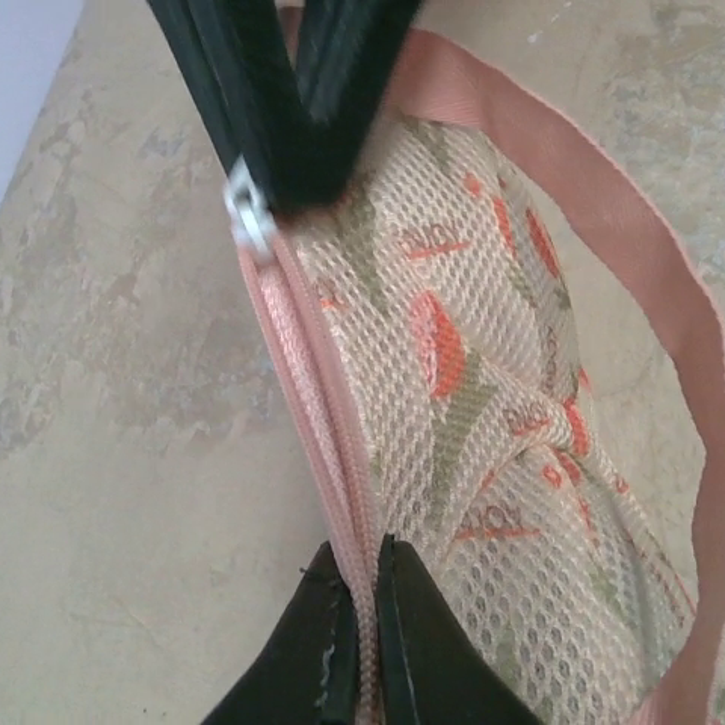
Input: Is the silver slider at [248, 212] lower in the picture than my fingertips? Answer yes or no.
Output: no
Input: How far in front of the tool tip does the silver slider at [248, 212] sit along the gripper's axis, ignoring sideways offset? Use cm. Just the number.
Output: 3.1
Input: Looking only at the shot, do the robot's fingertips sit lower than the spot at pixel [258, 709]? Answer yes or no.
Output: no
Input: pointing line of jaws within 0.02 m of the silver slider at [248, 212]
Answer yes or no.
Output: no
